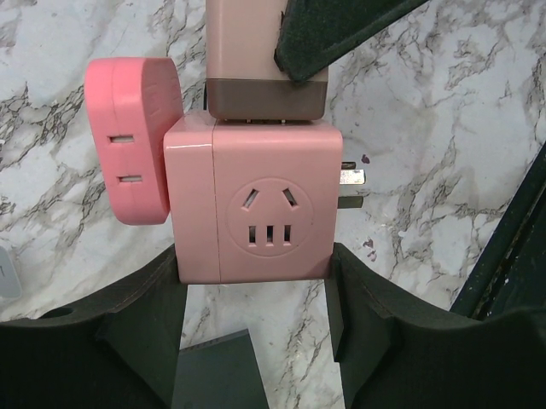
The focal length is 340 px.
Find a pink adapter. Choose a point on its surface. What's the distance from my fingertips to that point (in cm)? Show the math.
Where the fingertips would meet: at (260, 251), depth ≈ 14.9 cm
Pink adapter: at (254, 202), depth ≈ 11.4 cm
Forward = object depth − fingertip depth = 11.4 − 14.9 = -3.5 cm
Right of the fingertips ≈ 0.0 cm
Down from the fingertips ≈ -2.1 cm
Straight-line distance = √(forward² + right² + down²) = √((-3.5)² + 0.0² + (-2.1)²) = 4.1 cm
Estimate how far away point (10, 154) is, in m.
0.28
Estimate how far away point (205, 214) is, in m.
0.11
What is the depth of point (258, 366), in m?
0.27
